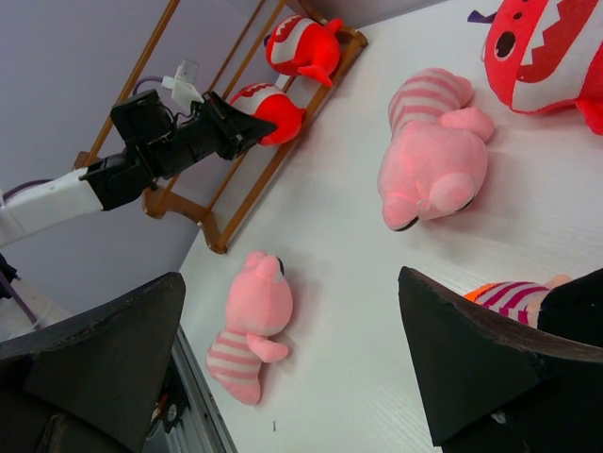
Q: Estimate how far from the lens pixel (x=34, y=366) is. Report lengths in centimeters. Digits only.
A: 6.6
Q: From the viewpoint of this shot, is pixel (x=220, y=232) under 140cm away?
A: Yes
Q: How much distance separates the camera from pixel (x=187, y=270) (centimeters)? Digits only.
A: 89.0
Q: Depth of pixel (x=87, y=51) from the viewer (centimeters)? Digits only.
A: 75.2
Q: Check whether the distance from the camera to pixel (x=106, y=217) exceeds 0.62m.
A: Yes
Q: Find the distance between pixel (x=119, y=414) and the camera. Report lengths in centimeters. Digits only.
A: 9.6
